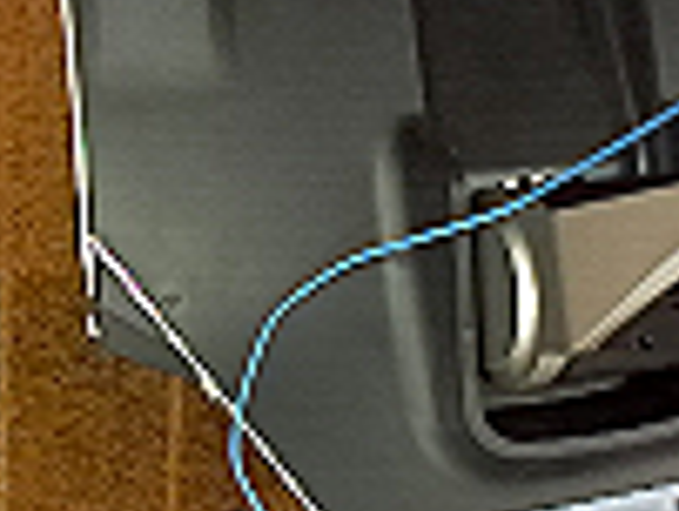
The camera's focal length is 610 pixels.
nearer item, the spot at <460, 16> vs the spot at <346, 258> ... The spot at <346, 258>
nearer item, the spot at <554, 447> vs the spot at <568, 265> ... The spot at <568, 265>
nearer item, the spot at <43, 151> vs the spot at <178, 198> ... The spot at <178, 198>
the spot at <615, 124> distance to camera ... 0.47m
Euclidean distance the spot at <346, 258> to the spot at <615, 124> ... 0.24m
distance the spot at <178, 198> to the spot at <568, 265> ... 0.24m
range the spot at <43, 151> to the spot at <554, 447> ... 0.56m
